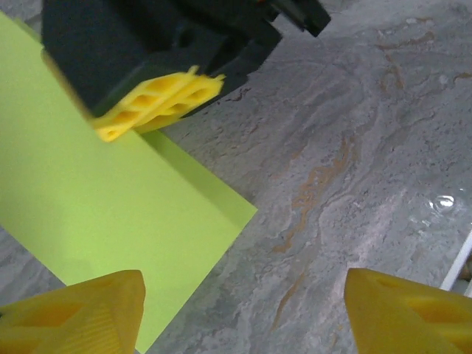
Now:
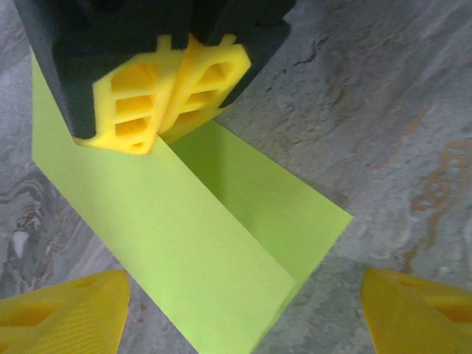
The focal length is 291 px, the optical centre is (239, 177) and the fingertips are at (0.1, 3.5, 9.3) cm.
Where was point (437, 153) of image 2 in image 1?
[308, 172]
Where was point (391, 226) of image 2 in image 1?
[281, 216]
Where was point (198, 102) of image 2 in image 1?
[173, 110]
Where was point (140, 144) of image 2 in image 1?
[112, 133]
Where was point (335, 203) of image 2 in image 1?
[247, 200]
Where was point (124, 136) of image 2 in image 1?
[113, 123]
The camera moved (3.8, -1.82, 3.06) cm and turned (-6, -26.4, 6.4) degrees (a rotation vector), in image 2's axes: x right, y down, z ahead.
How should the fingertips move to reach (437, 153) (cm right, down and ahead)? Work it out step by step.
Match in image 1: (308, 172)
Lens distortion: small
Without the rotation = (308, 172) rotated by (6, 26.4, -6.4) degrees = (479, 117)
Disparity in x = 479 − 437 = 42 px
Pixels from centre = 479 − 239 = 240 px
Depth = (focal length × move right − pixels from centre × move ahead) ÷ disparity = (291 × 3.8 − 240 × 3.06) ÷ 42 = (1105.8 − 734.4) ÷ 42 = 371.4 ÷ 42 = 8.8 cm
Right of the camera = (x − centre x) × depth ÷ focal length = (437 − 239) × 8.8 ÷ 291 = 6.0 cm
Down from the camera = (y − centre y) × depth ÷ focal length = (153 − 177) × 8.8 ÷ 291 = -0.7 cm
Offset = (right, down, depth) − fingertips = (6.0, -0.7, 8.8) − (0.1, 3.5, 9.3) = (5.9, -4.2, -0.5) cm
Between the fingers? no
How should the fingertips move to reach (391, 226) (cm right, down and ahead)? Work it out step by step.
Match in image 1: (281, 216)
Lens distortion: small
Without the rotation = (281, 216) rotated by (6, 26.4, -6.4) degrees = (442, 175)
Disparity in x = 442 − 391 = 51 px
Pixels from centre = 442 − 239 = 203 px
Depth = (focal length × move right − pixels from centre × move ahead) ÷ disparity = (291 × 3.8 − 203 × 3.06) ÷ 51 = (1105.8 − 621.18) ÷ 51 = 484.62 ÷ 51 = 9.5 cm
Right of the camera = (x − centre x) × depth ÷ focal length = (391 − 239) × 9.5 ÷ 291 = 5.0 cm
Down from the camera = (y − centre y) × depth ÷ focal length = (226 − 177) × 9.5 ÷ 291 = 1.6 cm
Offset = (right, down, depth) − fingertips = (5.0, 1.6, 9.5) − (0.1, 3.5, 9.3) = (4.9, -1.9, 0.2) cm
Between the fingers? maybe
